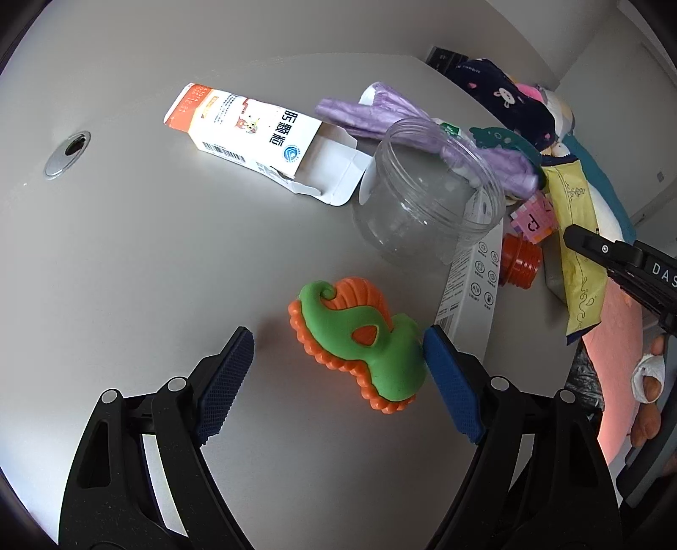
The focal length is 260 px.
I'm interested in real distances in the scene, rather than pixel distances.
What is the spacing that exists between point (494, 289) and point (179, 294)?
7.21 inches

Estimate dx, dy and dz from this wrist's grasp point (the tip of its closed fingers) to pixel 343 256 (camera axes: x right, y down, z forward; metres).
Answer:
(0.003, -0.043, 0.025)

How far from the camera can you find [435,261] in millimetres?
157

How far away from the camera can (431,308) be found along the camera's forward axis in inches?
6.19

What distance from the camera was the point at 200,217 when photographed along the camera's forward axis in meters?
0.141

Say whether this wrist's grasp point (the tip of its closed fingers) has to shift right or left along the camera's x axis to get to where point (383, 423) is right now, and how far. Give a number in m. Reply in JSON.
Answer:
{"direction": "right", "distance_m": 0.024}

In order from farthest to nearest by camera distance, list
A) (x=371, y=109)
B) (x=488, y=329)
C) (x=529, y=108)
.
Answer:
(x=529, y=108) → (x=371, y=109) → (x=488, y=329)

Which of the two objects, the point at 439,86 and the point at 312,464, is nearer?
the point at 312,464

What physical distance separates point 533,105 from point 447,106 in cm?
33.4

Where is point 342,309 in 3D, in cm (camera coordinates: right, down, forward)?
(0.1, 1.7, 10.8)

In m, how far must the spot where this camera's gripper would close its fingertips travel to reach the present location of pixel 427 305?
0.063

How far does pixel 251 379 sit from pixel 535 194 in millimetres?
273

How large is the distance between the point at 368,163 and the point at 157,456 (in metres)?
0.208

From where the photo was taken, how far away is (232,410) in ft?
0.348

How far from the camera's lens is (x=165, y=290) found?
0.119 meters

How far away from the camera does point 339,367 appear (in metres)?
0.104

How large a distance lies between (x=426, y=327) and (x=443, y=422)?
0.202ft

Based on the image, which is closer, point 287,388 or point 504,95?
point 287,388

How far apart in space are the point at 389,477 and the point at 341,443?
37mm

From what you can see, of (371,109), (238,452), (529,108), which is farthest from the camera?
(529,108)

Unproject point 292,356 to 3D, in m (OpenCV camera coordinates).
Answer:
(-0.024, 0.043, 0.125)

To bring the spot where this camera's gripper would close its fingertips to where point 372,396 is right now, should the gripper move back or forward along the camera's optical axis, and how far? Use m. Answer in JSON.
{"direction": "back", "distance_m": 0.028}

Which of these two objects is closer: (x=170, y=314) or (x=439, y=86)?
(x=170, y=314)

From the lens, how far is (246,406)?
0.357 feet

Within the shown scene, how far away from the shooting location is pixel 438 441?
123mm

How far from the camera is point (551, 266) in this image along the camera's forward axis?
0.196m

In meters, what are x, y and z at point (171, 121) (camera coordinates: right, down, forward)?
(-0.120, -0.105, 0.135)
